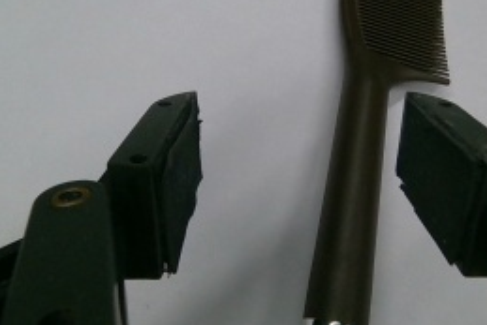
Q: Check whether the width of the handle seen at <343, 269> is under 7 millimeters.
A: No
